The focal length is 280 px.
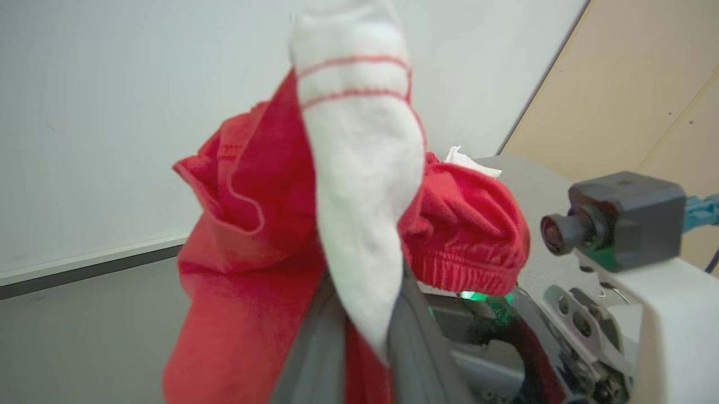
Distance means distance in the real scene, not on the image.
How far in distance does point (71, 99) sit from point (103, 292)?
0.442 meters

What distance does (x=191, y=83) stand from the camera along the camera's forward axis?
0.525m

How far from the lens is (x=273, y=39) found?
0.570m

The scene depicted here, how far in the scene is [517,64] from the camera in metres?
1.179

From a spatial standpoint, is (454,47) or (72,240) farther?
(454,47)

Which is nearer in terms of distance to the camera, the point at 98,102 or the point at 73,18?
the point at 73,18

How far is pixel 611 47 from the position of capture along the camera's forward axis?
1143 mm

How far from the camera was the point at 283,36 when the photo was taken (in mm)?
579

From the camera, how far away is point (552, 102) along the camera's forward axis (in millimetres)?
1348

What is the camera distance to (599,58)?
118.8 centimetres

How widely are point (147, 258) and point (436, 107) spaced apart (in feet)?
3.412

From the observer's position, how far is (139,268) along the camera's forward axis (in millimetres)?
697

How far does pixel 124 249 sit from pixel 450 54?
1.105 m

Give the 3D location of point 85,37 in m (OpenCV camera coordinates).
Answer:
(-0.424, -0.274, 0.395)

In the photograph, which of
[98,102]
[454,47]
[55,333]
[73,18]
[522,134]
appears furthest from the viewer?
[522,134]

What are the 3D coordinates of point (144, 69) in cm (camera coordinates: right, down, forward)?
(-37.8, -25.7, 46.6)

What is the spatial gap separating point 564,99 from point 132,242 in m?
1.820

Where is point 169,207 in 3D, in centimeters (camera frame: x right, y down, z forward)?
(-44.8, -1.6, 64.1)

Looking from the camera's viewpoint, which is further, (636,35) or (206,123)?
(636,35)

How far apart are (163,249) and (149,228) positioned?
0.077 m

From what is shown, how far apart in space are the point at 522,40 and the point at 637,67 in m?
0.510

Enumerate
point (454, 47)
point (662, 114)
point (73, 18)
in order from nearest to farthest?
point (73, 18)
point (454, 47)
point (662, 114)

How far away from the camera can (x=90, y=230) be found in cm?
55.7
